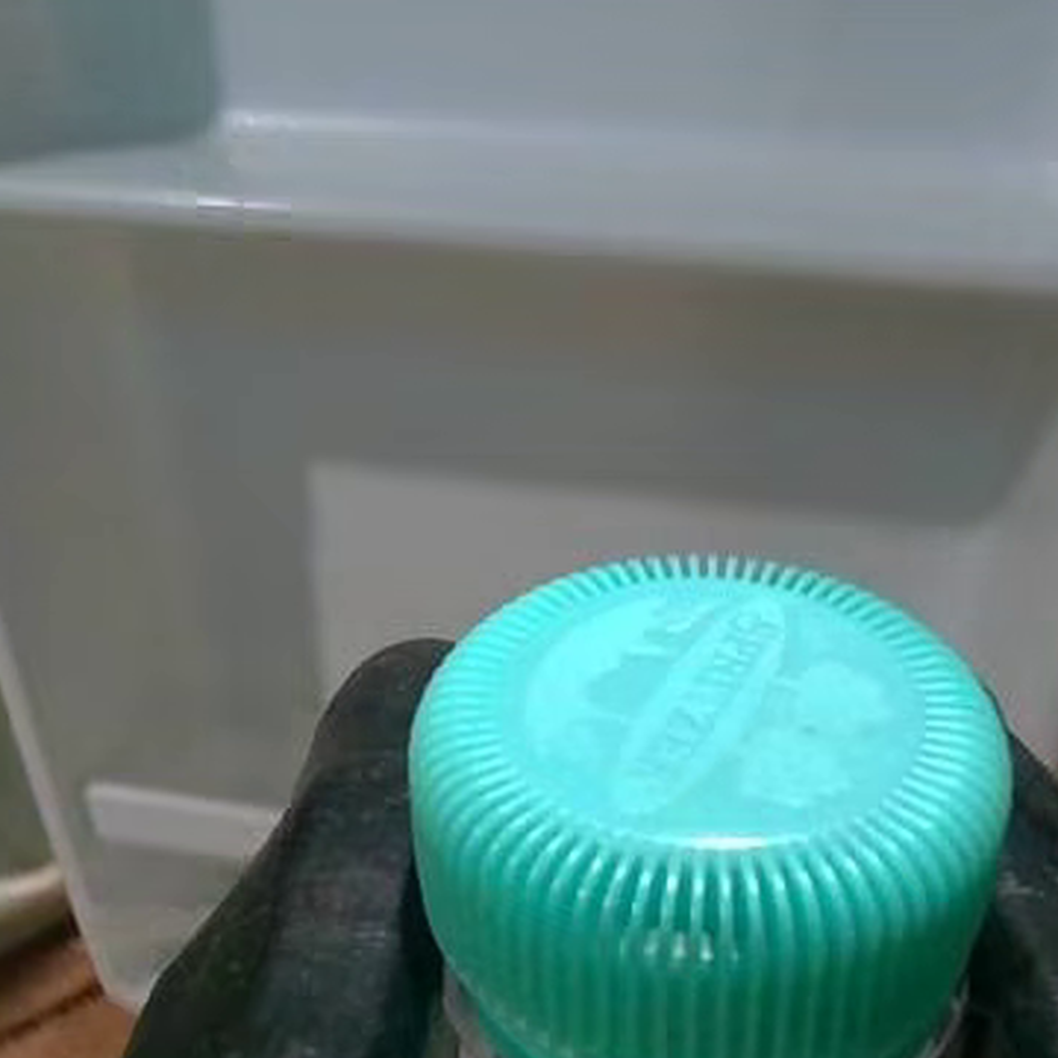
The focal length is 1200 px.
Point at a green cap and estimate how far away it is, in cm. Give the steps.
Location: (712, 783)
Edges: (418, 852), (997, 852)
Size in pixels = 997 - 418 = 579 px
Real size ~ 3.0 cm
Distance = focal length * real size / size in pixels = 1200 * 3.0 / 579 = 6.2 cm
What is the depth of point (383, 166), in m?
0.338
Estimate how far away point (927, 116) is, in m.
0.316
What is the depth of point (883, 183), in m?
0.325
